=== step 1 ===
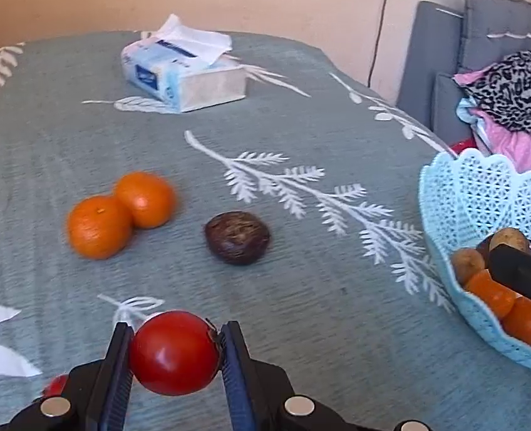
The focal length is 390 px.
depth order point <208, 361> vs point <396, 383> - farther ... Point <396, 383>
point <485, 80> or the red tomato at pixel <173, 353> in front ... The red tomato at pixel <173, 353>
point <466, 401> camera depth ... 18.9 centimetres
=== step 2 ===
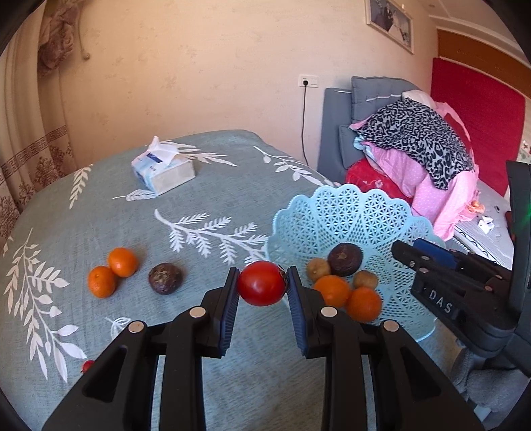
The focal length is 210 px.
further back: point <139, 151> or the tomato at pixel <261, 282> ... Point <139, 151>
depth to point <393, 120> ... 116.4 centimetres
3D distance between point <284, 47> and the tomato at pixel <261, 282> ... 144.0 centimetres
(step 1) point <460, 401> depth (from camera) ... 18.8 centimetres
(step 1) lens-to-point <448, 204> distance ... 30.3 centimetres
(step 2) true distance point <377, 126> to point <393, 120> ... 15.1 centimetres
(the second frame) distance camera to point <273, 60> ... 103.9 centimetres
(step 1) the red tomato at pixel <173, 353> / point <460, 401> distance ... 18.2 centimetres
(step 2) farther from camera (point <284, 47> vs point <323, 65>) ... Point <323, 65>
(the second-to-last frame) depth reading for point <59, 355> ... 16.5 centimetres
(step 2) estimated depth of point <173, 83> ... 85.6 centimetres
